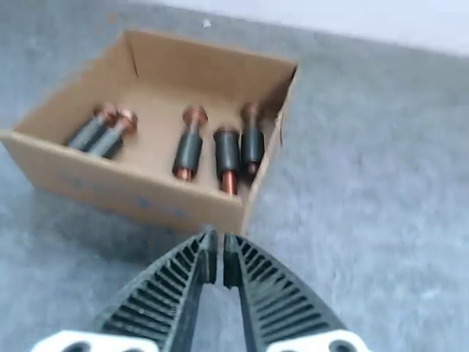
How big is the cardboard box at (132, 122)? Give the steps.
Real size ≈ 15.9 cm
Opposite edges: (45, 103), (272, 154)
Apparent size = √((272 - 45)² + (154 - 103)²) = 233 px
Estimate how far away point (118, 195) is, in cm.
20.5
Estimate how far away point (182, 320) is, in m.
0.09
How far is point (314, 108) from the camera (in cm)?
31.3
